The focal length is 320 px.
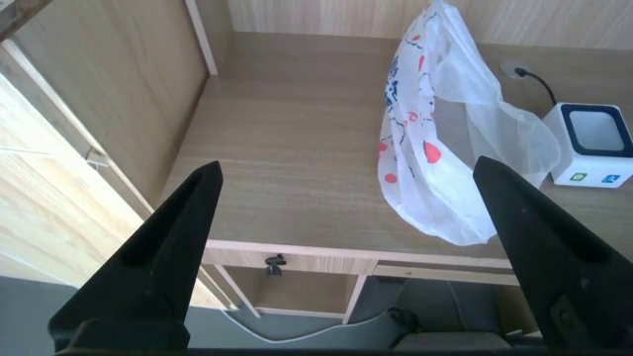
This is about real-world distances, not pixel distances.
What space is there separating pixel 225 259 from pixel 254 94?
0.927 feet

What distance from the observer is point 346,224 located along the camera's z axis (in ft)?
1.427

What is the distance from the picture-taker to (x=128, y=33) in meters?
0.390

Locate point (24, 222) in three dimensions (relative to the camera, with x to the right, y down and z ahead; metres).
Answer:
(-0.487, 0.064, 0.561)

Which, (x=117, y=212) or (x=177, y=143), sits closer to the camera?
(x=117, y=212)

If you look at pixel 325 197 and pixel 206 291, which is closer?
pixel 325 197

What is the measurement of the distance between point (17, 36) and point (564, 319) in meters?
0.384

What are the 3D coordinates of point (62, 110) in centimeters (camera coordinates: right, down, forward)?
(-24.3, -7.3, 32.3)

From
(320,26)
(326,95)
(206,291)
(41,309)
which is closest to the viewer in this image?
(326,95)

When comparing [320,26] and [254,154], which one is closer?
[254,154]

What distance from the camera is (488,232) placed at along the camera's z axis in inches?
15.15

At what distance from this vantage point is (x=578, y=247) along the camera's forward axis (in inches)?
3.22

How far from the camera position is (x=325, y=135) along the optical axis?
52.2 centimetres

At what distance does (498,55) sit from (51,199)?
2.607ft

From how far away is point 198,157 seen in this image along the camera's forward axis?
497 mm

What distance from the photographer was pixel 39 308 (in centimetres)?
104.9

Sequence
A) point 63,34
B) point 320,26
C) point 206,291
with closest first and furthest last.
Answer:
1. point 63,34
2. point 320,26
3. point 206,291

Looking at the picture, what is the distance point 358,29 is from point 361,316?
0.811 m

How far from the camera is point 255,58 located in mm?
630

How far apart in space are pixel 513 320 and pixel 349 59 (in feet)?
2.851

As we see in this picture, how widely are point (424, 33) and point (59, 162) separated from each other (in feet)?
1.580

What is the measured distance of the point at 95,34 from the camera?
0.345 m

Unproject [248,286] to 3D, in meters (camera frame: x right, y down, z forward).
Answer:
(-0.160, 0.255, 0.832)
